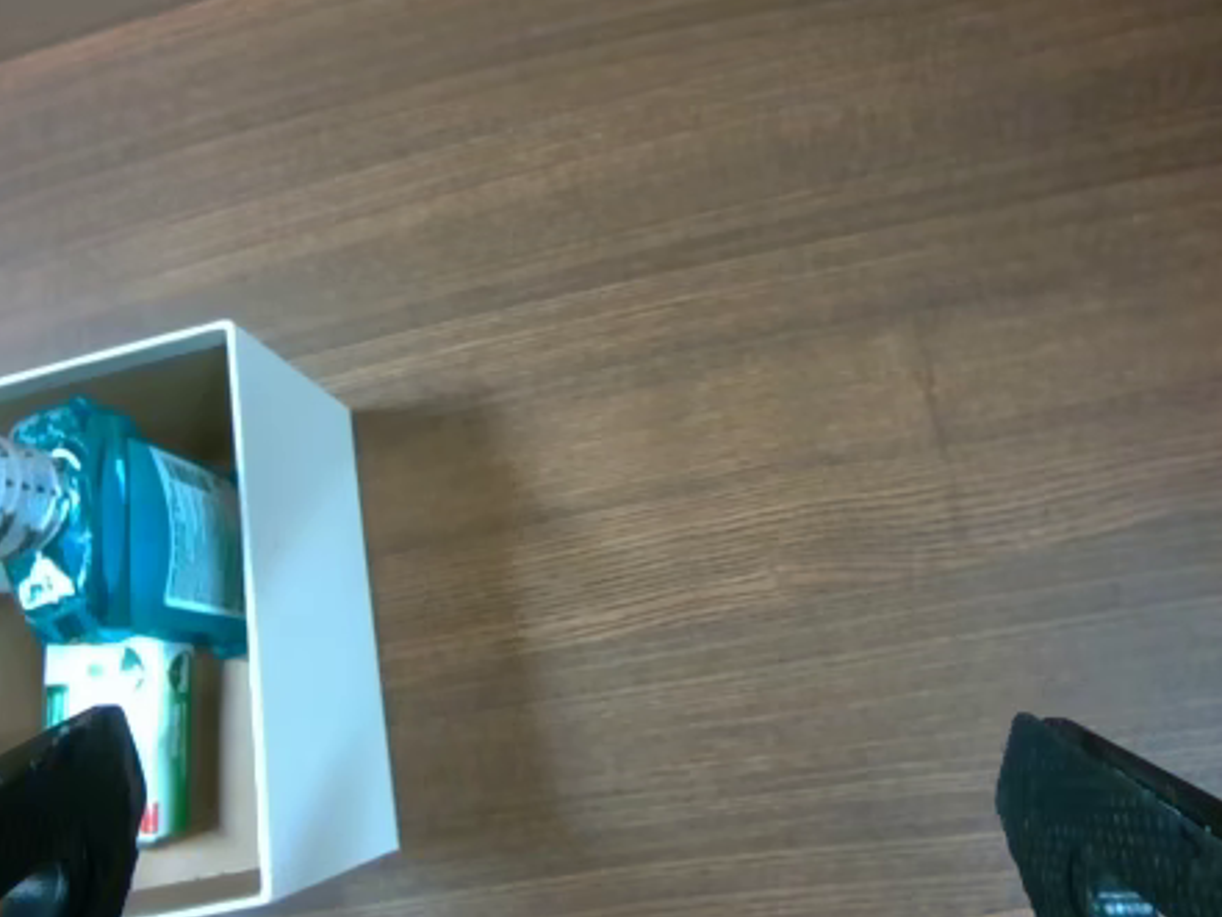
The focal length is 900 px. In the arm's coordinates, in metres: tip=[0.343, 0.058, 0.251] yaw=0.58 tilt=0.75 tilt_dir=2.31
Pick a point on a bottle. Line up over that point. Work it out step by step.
Bottle: pixel (106, 519)
Spot straight below the gripper: (692, 724)
Gap right in the picture ≈ -0.166 m
Gap up in the picture ≈ 0.056 m
Picture right, in the arm's axes = (cos(yaw), sin(yaw)) = (cos(0.58), sin(0.58)) = (0.836, 0.548)
Picture up, in the arm's axes = (-sin(yaw), cos(yaw)) = (-0.548, 0.836)
Move = gap right * picture right + gap up * picture up = -0.166 * (0.836, 0.548) + 0.056 * (-0.548, 0.836) = (-0.169, -0.044) m
Goal = tip + move = (0.343, 0.058) + (-0.169, -0.044) = (0.174, 0.014) m
Length of the move = sqrt((-0.169)^2 + (-0.044)^2) = 0.175 m
Lined up already (within 0.02 m)? 0.175 >= 0.02, so no
